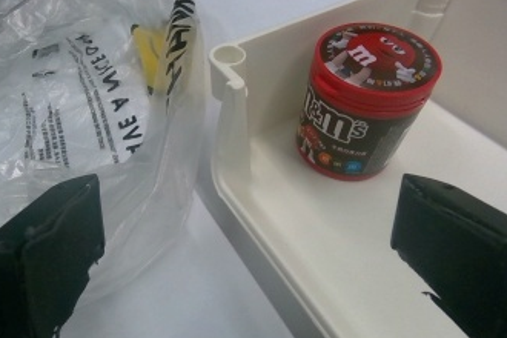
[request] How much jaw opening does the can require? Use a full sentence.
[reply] The true width of the can is 2.4 inches.
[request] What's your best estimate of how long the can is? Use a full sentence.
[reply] In the real world, the longest dimension of the can is about 3.7 inches.
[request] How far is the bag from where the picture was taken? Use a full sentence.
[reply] In camera coordinates, the bag has a depth of 10.4 inches.
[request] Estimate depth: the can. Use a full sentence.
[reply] The can has a depth from the camera of 6.5 inches.
